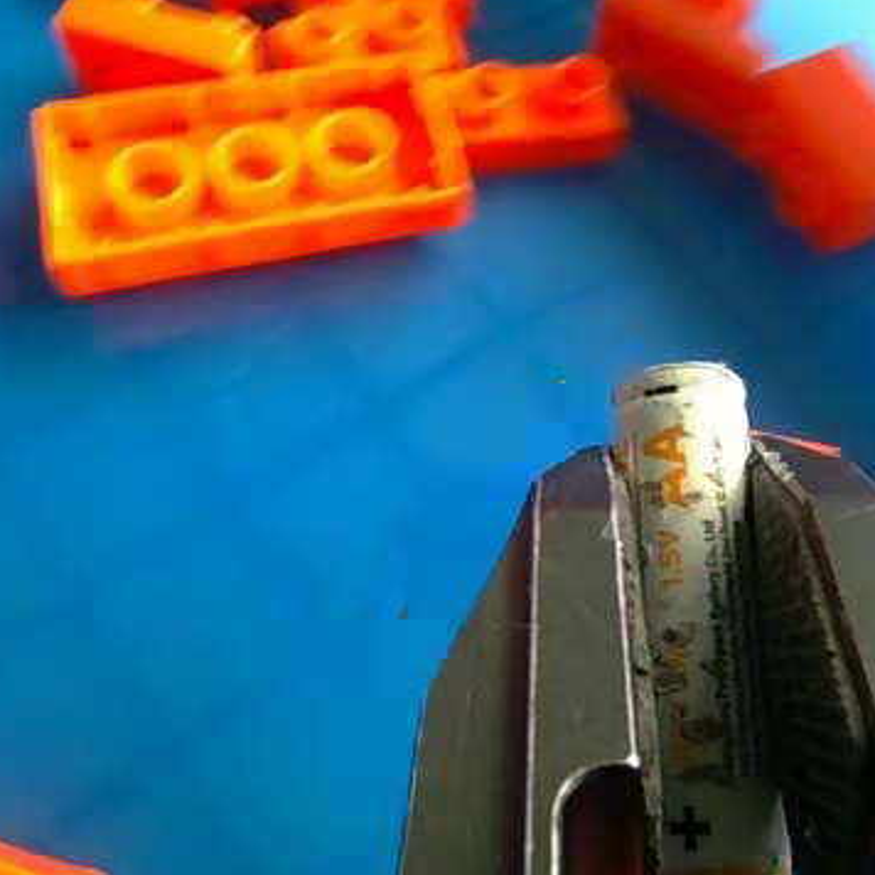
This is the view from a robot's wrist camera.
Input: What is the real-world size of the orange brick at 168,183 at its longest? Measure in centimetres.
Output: 6.4 centimetres
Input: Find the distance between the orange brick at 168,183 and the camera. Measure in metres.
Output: 0.154 metres
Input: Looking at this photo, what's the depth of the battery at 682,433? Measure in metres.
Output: 0.090 metres
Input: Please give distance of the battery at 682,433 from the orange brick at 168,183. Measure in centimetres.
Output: 10.4 centimetres
